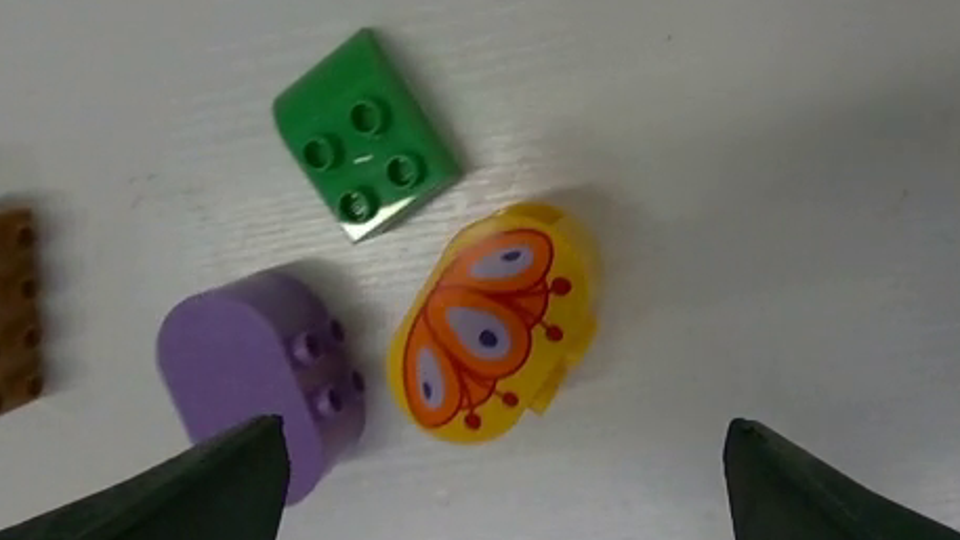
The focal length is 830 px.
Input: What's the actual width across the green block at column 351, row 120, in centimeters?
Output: 3.4 cm.
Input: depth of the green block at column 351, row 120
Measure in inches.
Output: 8.2 in.
